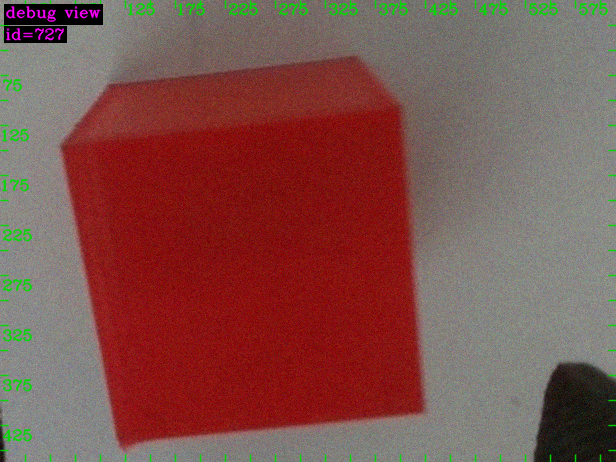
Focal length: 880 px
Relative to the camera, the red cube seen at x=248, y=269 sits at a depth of fourteen centimetres.
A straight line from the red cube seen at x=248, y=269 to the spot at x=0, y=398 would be nine centimetres long.
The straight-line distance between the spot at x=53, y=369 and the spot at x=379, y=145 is ten centimetres.
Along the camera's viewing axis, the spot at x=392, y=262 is fourteen centimetres out.
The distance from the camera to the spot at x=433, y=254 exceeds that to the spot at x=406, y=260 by five centimetres.
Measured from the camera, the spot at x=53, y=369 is nineteen centimetres away.
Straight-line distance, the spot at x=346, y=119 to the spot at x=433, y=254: six centimetres.
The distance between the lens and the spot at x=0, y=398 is nineteen centimetres.
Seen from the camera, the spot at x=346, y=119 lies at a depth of thirteen centimetres.
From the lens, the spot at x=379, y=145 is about thirteen centimetres away.
